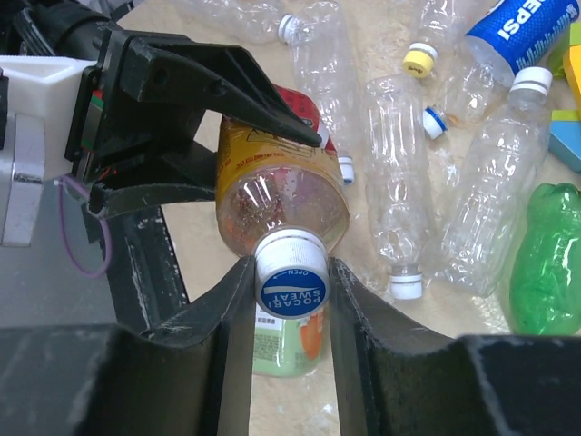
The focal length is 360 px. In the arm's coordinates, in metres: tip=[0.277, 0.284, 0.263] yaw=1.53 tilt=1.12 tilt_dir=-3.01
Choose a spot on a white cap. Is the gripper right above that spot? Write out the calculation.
White cap: pixel (291, 279)
Spot straight below the gripper: (294, 266)
Error right in the picture ≈ 0.005 m
Error up in the picture ≈ -0.007 m
Picture right, in the arm's axes = (cos(yaw), sin(yaw)) = (cos(1.53), sin(1.53)) = (0.041, 0.999)
Picture up, in the arm's axes = (-sin(yaw), cos(yaw)) = (-0.999, 0.041)
Move = error right × picture right + error up × picture up = 0.005 × (0.041, 0.999) + (-0.007) × (-0.999, 0.041) = (0.007, 0.005) m
New position = tip + move = (0.277, 0.284) + (0.007, 0.005) = (0.284, 0.289) m
Length of the move = √(0.007² + 0.005²) = 0.009 m
Lined up (within 0.02 m)? 0.009 < 0.02, so yes
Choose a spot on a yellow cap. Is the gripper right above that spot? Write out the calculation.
Yellow cap: pixel (418, 63)
Spot straight below the gripper: (294, 266)
Error right in the picture ≈ 0.060 m
Error up in the picture ≈ 0.219 m
Picture right, in the arm's axes = (cos(yaw), sin(yaw)) = (cos(1.53), sin(1.53)) = (0.041, 0.999)
Picture up, in the arm's axes = (-sin(yaw), cos(yaw)) = (-0.999, 0.041)
Move = error right × picture right + error up × picture up = 0.060 × (0.041, 0.999) + 0.219 × (-0.999, 0.041) = (-0.216, 0.069) m
New position = tip + move = (0.277, 0.284) + (-0.216, 0.069) = (0.061, 0.353) m
Length of the move = √((-0.216)² + 0.069²) = 0.227 m
Lined up (within 0.02 m)? 0.227 ≥ 0.02, so no
